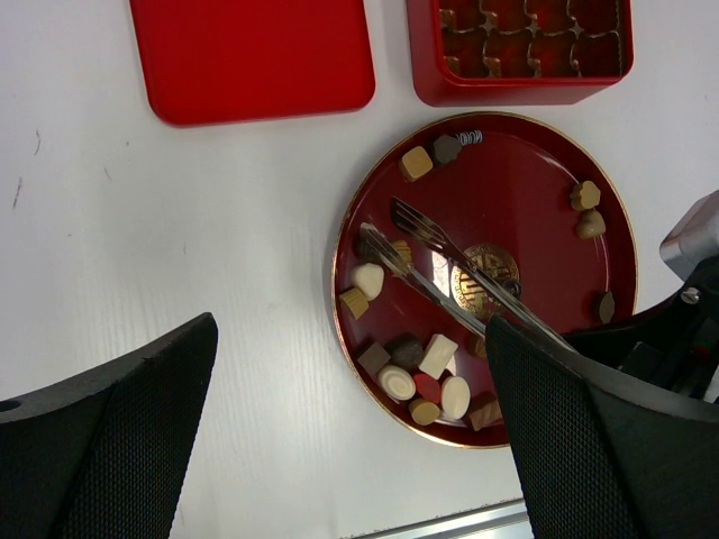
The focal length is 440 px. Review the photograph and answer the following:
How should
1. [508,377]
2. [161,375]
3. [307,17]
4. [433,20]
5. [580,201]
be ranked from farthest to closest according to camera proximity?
[580,201] → [307,17] → [433,20] → [508,377] → [161,375]

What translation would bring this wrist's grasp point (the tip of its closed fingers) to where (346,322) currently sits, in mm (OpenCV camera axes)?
(-9, 26, 233)

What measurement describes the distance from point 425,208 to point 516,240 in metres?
0.10

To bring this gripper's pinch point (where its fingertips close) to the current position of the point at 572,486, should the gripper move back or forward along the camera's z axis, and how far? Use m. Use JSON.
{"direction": "back", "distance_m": 0.057}

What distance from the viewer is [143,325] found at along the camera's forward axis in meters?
0.35

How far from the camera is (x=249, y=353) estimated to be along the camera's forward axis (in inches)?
14.65

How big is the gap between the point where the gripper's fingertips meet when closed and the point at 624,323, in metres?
0.18

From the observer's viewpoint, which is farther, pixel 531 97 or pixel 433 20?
pixel 531 97

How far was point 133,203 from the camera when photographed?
34.9 cm

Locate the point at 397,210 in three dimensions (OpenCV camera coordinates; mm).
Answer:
(32, -54, 392)

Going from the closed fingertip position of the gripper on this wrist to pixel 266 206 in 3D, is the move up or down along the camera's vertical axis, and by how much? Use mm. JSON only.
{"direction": "up", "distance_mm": 74}

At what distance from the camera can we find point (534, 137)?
41.1cm

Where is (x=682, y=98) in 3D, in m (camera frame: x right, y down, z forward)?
(0.341, -0.184, 0.462)

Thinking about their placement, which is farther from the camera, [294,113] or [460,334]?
[460,334]

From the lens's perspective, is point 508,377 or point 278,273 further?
point 278,273

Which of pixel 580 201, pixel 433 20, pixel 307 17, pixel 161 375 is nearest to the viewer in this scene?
pixel 161 375

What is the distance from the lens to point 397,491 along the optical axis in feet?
1.33

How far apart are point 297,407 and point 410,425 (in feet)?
0.33

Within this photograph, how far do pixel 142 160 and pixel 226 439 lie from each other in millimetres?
239

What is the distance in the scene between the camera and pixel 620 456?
0.07m

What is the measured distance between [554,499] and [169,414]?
95 millimetres

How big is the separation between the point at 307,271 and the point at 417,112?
0.571 feet

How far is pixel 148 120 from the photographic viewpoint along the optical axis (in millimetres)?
349

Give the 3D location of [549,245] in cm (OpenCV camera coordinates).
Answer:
(18.5, -2.6, 42.9)

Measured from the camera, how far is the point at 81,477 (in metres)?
0.08

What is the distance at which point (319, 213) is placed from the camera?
0.38 meters

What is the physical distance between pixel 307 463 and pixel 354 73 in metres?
0.34
